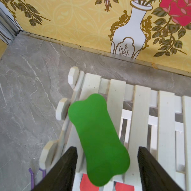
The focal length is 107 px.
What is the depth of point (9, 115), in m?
0.38
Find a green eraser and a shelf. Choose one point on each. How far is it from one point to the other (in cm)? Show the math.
Green eraser: at (94, 132), depth ≈ 9.9 cm
Shelf: at (165, 116), depth ≈ 12.8 cm
Offset in the image plane ≈ 8.3 cm
Depth offset = 12.8 - 9.9 = 2.9 cm
Straight-line distance = √(offset in the image plane² + depth offset²) = √(8.3² + 2.9²) = 8.8 cm
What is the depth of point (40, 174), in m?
0.33
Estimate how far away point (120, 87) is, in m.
0.14
